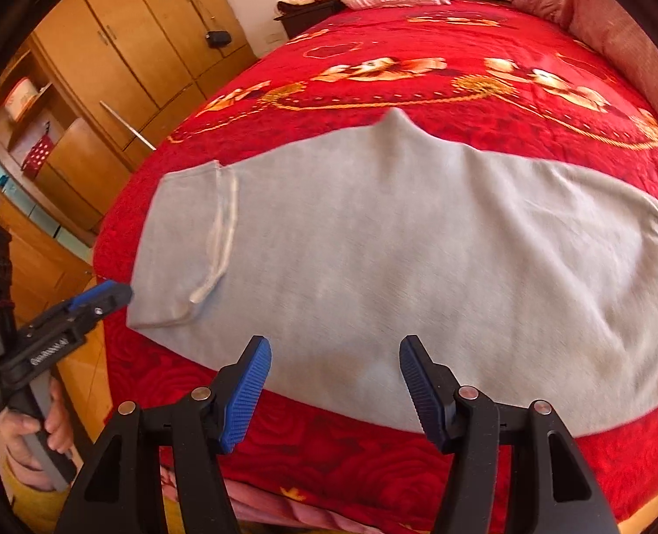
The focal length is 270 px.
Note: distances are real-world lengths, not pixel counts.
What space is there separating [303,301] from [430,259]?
7.9cm

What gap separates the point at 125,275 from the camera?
26.6 centimetres

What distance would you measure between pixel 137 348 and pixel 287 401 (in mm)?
173

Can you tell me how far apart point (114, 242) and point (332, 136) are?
35.1 cm

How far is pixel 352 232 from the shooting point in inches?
6.62

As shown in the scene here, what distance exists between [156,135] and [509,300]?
1983mm

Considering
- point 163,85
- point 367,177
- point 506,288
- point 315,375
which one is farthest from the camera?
point 163,85

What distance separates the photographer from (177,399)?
18.9 cm

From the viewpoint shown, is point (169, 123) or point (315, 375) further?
point (169, 123)

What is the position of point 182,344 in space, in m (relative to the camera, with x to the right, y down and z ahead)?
(-0.122, 0.064, 0.194)

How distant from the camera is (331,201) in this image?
184mm

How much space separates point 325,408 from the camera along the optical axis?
0.135 metres

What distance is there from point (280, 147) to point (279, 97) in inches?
7.72

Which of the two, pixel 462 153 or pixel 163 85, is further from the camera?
pixel 163 85

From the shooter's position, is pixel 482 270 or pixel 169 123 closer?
pixel 482 270

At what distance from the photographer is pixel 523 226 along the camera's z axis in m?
0.126

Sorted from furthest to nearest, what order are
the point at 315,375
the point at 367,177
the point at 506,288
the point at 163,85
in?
the point at 163,85
the point at 367,177
the point at 315,375
the point at 506,288

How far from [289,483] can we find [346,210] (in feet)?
0.691

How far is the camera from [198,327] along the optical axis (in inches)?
7.43

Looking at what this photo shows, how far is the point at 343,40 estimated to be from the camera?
50.8cm

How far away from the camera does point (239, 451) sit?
17.6cm

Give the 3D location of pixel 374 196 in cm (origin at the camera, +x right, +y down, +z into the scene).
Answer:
(3.0, -4.7, 17.3)

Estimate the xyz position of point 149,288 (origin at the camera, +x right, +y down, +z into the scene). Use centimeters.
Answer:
(-17.5, 2.0, 21.9)
